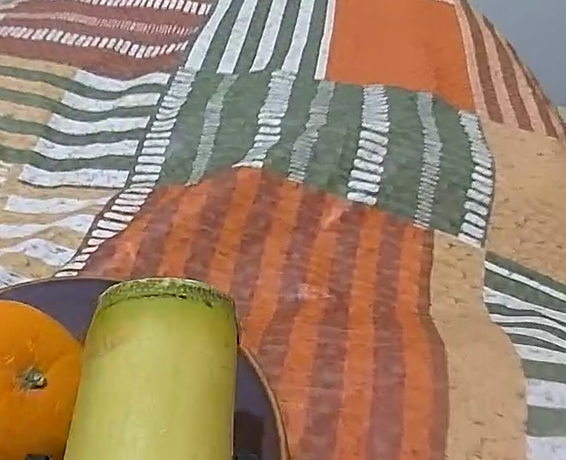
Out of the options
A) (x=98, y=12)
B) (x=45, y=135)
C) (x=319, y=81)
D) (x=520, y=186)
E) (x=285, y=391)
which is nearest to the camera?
(x=285, y=391)

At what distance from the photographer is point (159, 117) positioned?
13.71 inches

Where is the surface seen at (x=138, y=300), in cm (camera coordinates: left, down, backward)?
(3.1, 1.5, -11.5)

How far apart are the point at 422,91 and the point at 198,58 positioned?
164mm

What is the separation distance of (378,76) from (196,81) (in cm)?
13.1

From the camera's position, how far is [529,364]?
0.680 ft

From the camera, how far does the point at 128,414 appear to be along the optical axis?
0.10 m

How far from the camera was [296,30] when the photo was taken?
1.408 ft

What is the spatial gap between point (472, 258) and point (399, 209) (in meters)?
0.05

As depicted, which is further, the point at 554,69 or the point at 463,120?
the point at 554,69

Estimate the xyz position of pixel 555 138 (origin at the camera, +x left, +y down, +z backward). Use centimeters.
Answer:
(-20.7, -7.7, -36.9)

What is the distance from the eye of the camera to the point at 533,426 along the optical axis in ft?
0.61

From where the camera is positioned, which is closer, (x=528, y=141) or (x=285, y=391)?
(x=285, y=391)

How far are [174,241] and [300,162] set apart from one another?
8.3 cm

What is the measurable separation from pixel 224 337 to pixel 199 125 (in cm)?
24.0

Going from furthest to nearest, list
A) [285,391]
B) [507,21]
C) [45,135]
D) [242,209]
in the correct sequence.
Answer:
[507,21] > [45,135] > [242,209] > [285,391]

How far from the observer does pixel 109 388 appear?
101 mm

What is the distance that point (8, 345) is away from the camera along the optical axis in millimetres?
143

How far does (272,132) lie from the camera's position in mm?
324

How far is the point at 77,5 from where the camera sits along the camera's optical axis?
17.15 inches

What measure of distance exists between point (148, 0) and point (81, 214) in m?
0.26

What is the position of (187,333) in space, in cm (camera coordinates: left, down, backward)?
(2.0, 2.2, -11.2)

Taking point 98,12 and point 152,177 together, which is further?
point 98,12
